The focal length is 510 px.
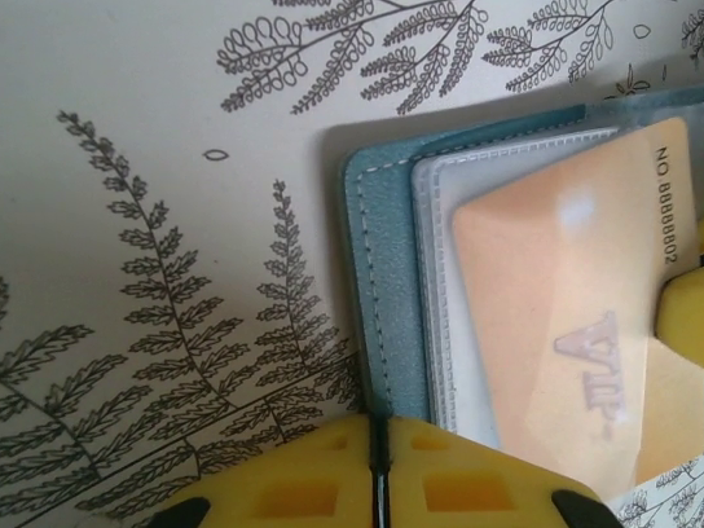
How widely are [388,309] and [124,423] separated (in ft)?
0.142

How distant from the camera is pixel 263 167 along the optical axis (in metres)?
0.074

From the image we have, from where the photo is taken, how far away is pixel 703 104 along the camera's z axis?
0.111 metres

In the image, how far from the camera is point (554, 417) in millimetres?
105

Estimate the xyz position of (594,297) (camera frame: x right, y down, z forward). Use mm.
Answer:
(49, 7, 100)

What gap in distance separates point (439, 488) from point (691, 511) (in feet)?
0.600

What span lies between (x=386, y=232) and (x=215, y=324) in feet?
0.099

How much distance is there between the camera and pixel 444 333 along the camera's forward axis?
8.9cm

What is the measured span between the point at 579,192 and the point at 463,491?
0.185 ft

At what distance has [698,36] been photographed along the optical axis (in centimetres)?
12.3

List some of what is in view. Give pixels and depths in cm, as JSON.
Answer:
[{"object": "orange card", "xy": [573, 306], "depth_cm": 9.8}, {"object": "open card holder", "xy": [373, 280], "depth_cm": 8.3}]

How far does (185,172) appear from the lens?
6.9cm

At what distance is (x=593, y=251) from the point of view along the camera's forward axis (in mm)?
96

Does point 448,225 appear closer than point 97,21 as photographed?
No

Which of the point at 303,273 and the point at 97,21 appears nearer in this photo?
the point at 97,21

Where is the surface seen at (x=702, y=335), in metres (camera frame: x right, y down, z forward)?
(0.072, 0.015, 0.101)

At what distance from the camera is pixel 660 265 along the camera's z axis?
0.104 meters
